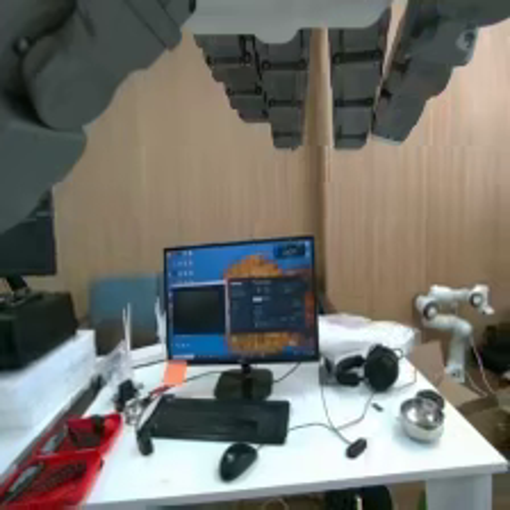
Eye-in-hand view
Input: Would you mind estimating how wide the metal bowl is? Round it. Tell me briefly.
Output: About 10 cm.
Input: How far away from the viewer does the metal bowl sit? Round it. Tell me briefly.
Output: Depth: 81 cm.
